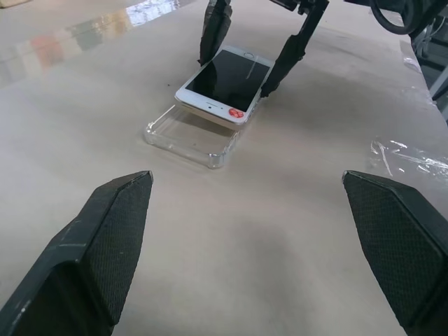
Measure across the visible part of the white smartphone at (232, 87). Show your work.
True size ≈ 5.6 cm
Opposite edges: (197, 72), (259, 98)
Apparent size = √((259 - 197)² + (98 - 72)²) = 67 px
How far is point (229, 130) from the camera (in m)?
0.199
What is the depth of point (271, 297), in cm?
11.7
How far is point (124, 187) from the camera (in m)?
0.078
